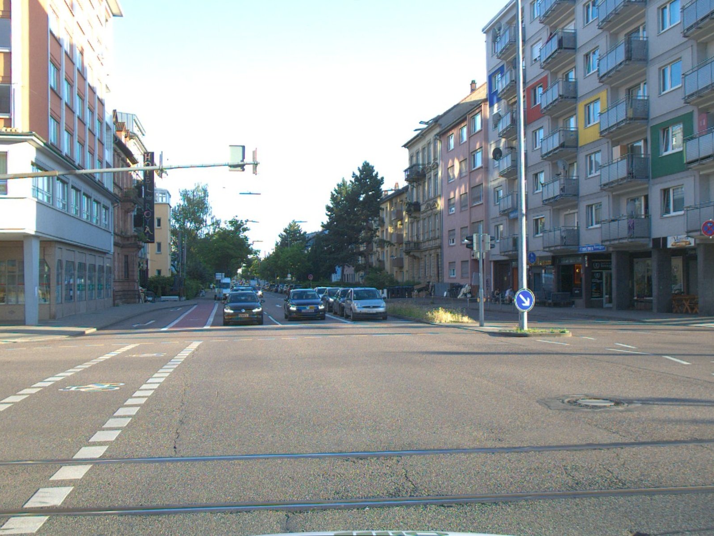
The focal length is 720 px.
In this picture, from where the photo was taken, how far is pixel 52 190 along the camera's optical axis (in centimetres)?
3704

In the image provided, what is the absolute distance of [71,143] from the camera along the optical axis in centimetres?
4361

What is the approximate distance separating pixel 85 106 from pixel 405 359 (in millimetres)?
43194

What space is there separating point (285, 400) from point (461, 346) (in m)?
6.78

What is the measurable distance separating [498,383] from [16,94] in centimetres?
2969

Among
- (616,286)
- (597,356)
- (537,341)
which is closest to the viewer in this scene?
(597,356)

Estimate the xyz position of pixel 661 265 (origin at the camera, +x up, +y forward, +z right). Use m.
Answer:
(0.12, 35.66, 15.05)

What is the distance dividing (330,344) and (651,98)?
86.0ft

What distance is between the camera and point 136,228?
243ft

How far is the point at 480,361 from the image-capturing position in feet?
39.7

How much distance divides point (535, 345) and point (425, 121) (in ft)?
195

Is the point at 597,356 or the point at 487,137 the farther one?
the point at 487,137

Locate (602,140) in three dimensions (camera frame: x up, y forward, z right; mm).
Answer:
(6705, 39835, 13581)

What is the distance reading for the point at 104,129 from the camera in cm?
5701

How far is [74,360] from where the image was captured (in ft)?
45.6

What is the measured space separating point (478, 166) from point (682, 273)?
76.7 feet

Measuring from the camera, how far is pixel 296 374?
10.9 meters

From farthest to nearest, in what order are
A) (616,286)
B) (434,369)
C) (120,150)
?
1. (120,150)
2. (616,286)
3. (434,369)

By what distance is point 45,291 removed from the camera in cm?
3996

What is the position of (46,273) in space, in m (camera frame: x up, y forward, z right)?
(-0.26, 38.12, -16.46)

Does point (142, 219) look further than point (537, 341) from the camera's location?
Yes

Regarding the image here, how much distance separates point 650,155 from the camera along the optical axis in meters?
35.3

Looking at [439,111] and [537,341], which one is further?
[439,111]
